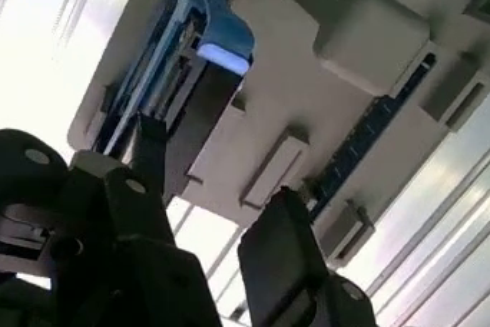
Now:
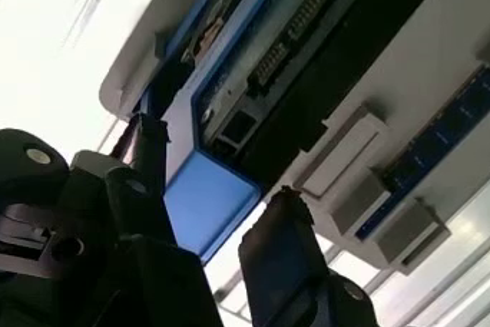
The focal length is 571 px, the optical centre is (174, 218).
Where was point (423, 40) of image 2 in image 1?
[328, 72]
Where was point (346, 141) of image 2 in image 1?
[275, 160]
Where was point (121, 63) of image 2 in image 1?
[81, 113]
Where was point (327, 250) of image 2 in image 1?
hidden
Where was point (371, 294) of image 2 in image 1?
hidden
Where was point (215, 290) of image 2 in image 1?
hidden
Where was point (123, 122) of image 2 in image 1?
hidden
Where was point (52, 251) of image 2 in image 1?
on the gripper
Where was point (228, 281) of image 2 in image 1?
hidden
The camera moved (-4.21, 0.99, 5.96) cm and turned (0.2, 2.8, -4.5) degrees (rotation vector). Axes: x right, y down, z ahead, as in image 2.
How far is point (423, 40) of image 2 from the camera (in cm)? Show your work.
Match in image 1: (328, 72)
Lens distortion: small
Corrected for the turn = (328, 72) rotated by (-0.2, -2.8, 4.5) degrees = (309, 87)
Shift in x = 309 - 423 = -114 px
Pixels from centre = 309 - 174 = 135 px
Depth = (focal length * move right - pixels from centre * move ahead) / shift = (571 * (-4.21) - 135 * 5.96) / (-114) = (-2403.91 - 804.6) / (-114) = -3208.51 / (-114) = 28.1 cm
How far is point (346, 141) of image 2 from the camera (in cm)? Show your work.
Match in image 1: (275, 160)
Lens distortion: small
Corrected for the turn = (275, 160) rotated by (-0.2, -2.8, 4.5) degrees = (251, 169)
Shift in x = 251 - 346 = -95 px
Pixels from centre = 251 - 174 = 77 px
Depth = (focal length * move right - pixels from centre * move ahead) / shift = (571 * (-4.21) - 77 * 5.96) / (-95) = (-2403.91 - 458.92) / (-95) = -2862.83 / (-95) = 30.1 cm
